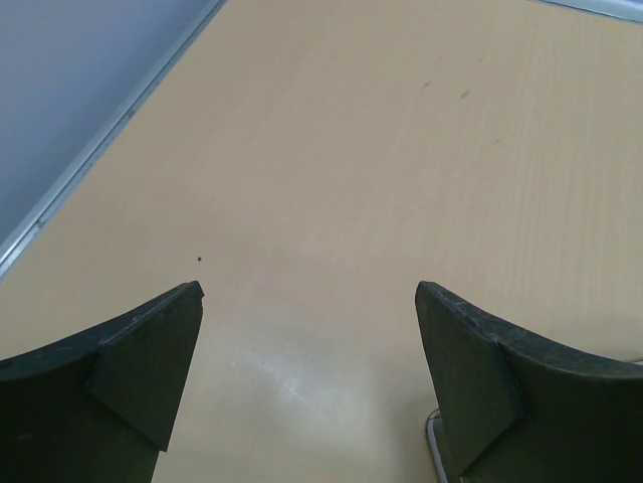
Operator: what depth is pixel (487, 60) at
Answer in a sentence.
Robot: Pixel (487, 60) appears at a camera distance of 35.8 centimetres.
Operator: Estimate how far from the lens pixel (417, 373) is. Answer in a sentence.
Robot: The range from the camera to pixel (417, 373) is 23.1 centimetres.
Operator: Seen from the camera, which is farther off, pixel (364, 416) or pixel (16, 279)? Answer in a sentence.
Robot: Depth comparison of pixel (364, 416) and pixel (16, 279): the farther is pixel (16, 279).
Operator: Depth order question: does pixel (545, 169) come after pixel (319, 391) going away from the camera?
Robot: Yes.
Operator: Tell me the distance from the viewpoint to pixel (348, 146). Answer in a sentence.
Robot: The distance from the camera to pixel (348, 146) is 31.0 centimetres.
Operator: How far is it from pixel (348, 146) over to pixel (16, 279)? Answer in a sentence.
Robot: The Euclidean distance from pixel (348, 146) to pixel (16, 279) measures 25.1 centimetres.
